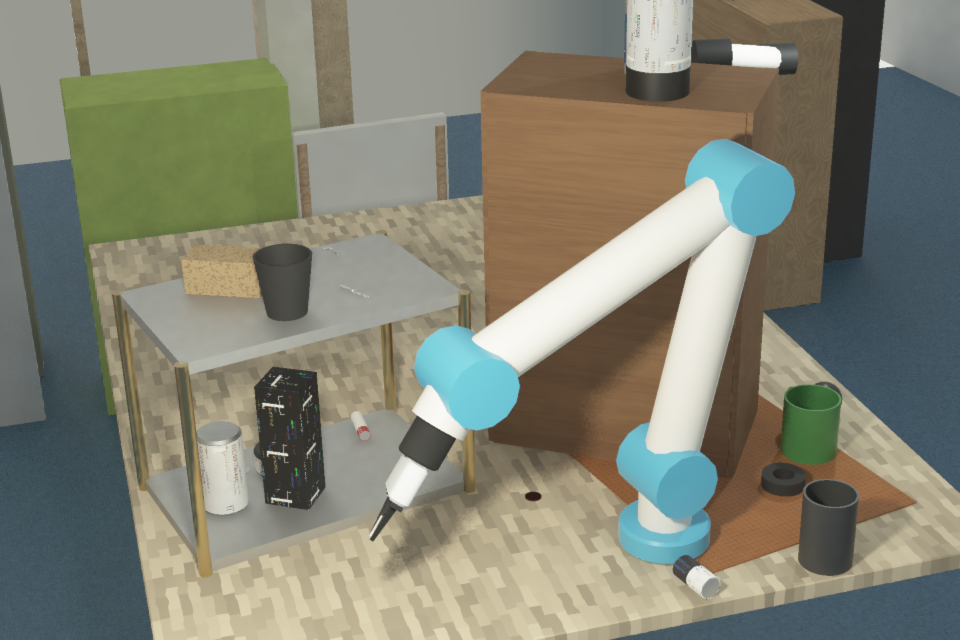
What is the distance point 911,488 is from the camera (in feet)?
7.437

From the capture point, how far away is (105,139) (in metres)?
4.108

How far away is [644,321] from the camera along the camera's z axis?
7.331ft

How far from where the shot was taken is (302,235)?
10.486 feet

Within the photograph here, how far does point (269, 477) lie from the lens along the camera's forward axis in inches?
87.13

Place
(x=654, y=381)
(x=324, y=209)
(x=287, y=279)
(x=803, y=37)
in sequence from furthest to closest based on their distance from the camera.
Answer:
1. (x=803, y=37)
2. (x=324, y=209)
3. (x=654, y=381)
4. (x=287, y=279)

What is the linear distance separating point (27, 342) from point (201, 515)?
2428mm

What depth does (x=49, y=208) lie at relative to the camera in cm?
594.2

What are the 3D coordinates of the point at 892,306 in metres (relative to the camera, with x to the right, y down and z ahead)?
(1.327, -0.043, 4.987)

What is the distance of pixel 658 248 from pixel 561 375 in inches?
17.40

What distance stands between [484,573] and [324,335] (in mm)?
388

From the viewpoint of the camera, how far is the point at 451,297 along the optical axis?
2146 mm

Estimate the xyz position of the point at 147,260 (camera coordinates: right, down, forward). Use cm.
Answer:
(-66.4, -11.9, 309.6)

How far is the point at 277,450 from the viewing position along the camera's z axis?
218.8 centimetres

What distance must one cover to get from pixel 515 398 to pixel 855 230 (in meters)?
3.624

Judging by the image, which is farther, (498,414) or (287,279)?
(287,279)

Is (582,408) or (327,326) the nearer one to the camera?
(327,326)
